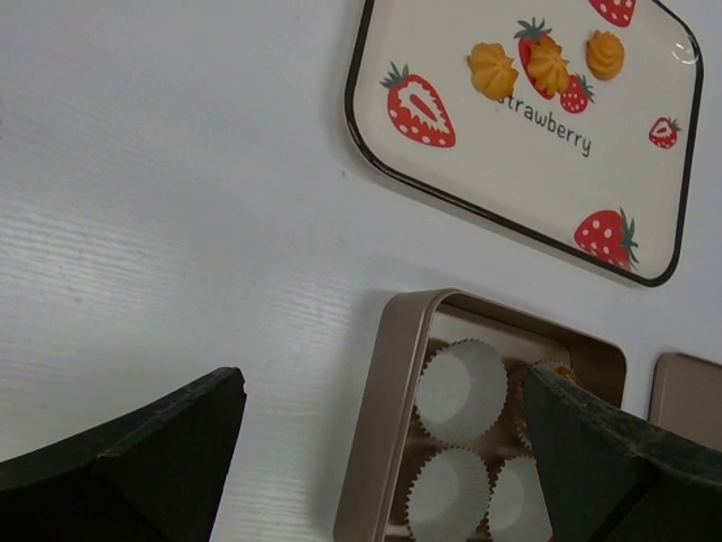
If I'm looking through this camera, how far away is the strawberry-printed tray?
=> 0.416 metres
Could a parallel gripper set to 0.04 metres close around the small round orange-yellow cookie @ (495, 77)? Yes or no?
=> Yes
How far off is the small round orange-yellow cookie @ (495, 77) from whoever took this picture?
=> 0.373 metres
